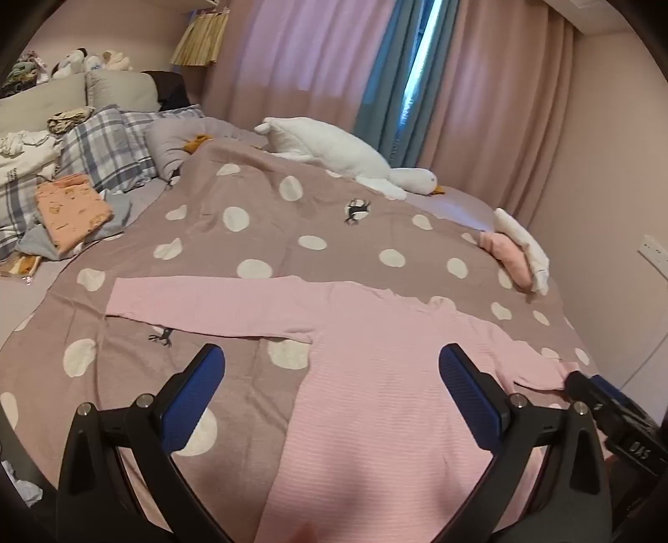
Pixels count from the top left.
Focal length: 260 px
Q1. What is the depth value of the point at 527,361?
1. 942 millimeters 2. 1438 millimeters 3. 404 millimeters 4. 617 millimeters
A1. 3. 404 millimeters

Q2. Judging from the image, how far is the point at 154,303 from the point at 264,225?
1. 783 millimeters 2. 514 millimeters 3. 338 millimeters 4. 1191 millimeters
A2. 3. 338 millimeters

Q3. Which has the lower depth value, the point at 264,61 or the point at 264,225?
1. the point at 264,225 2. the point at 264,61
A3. 1. the point at 264,225

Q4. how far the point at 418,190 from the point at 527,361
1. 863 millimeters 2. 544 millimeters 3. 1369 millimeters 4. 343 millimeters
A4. 1. 863 millimeters

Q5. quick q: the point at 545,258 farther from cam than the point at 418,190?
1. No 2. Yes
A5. 1. No

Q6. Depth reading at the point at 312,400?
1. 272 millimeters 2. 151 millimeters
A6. 1. 272 millimeters

